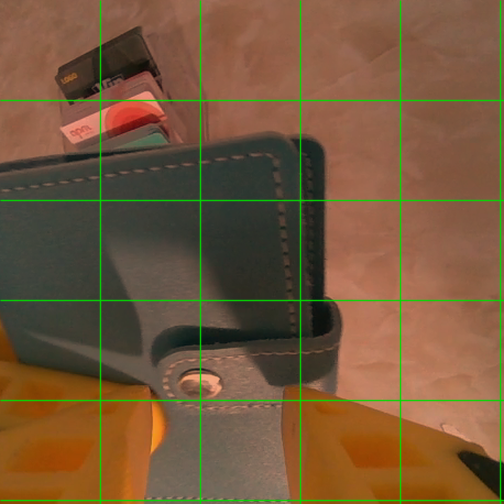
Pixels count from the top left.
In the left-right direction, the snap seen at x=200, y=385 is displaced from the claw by 0.4 centimetres left.
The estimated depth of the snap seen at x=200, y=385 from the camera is 10.1 centimetres.
